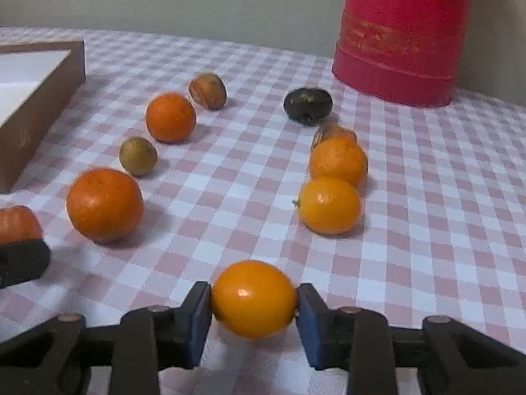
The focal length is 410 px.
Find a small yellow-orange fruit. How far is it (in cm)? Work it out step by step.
Pixel: (254, 298)
Endpoints: (254, 260), (254, 339)
Apparent span = 339 − 260 = 79 px
Real span ≈ 2.7 cm
Distance = focal length × real span ÷ apparent span = 410 × 2.7 ÷ 79 = 14.0 cm
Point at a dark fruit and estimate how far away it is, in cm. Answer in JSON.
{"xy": [307, 104], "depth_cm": 33.3}
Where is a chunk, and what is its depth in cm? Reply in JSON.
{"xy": [10, 225], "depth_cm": 15.7}
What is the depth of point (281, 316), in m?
0.130
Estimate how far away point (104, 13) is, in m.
0.601
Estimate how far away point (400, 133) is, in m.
0.354
